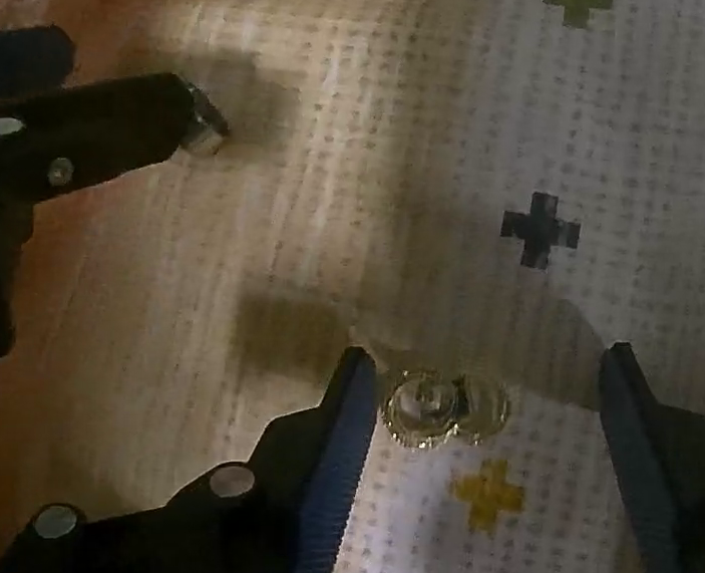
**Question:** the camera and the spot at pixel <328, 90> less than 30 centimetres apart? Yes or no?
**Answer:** yes

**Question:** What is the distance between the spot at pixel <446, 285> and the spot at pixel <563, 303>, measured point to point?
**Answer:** 2.4 centimetres

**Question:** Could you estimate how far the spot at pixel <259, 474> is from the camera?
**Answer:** 8.6 centimetres

